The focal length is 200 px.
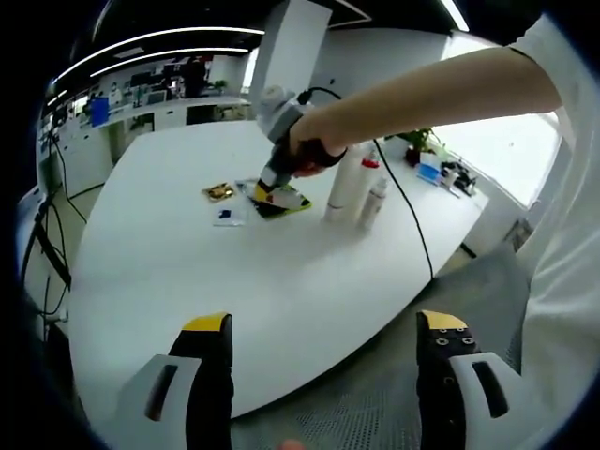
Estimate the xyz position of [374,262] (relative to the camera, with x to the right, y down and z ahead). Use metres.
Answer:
(0.096, 0.056, 0.332)

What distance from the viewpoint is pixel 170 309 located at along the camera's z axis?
6.97 inches

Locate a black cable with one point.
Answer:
(413,216)

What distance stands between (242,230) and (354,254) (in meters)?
0.196

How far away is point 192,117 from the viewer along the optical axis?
2.190 metres

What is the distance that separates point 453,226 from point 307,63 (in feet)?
9.534

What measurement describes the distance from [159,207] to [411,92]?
0.445m

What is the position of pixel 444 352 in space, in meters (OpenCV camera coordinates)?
(0.055, 0.053, 0.061)

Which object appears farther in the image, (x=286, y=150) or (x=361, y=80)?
(x=361, y=80)

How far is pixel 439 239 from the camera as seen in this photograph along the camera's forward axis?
45.4 centimetres

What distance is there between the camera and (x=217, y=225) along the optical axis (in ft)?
1.010

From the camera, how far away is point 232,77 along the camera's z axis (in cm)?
365.2

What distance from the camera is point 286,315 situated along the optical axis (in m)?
0.223

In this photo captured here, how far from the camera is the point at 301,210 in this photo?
1.306 ft

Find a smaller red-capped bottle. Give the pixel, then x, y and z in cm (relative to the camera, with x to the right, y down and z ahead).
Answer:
(372,199), at (9.9, -5.8, 35.6)

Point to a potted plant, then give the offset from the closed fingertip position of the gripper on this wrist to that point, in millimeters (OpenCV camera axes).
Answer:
(415, 142), offset (554, -551, 836)

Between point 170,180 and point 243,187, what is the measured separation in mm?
202

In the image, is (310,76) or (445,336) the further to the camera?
(310,76)

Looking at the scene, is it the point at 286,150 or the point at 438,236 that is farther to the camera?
the point at 438,236

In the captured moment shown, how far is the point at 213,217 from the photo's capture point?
1.051ft

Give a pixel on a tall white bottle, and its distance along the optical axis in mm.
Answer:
[345, 187], 352 mm
